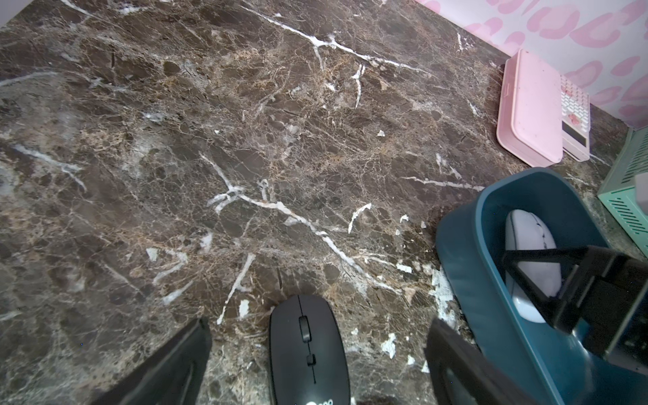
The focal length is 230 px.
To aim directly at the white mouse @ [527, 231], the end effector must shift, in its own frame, down.
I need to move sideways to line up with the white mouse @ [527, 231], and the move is 23 cm to the right.
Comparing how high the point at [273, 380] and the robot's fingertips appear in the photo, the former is lower.
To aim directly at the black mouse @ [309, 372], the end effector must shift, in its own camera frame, down.
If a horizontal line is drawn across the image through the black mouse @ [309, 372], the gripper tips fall above it.
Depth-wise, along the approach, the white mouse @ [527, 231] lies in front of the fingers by 14 cm.
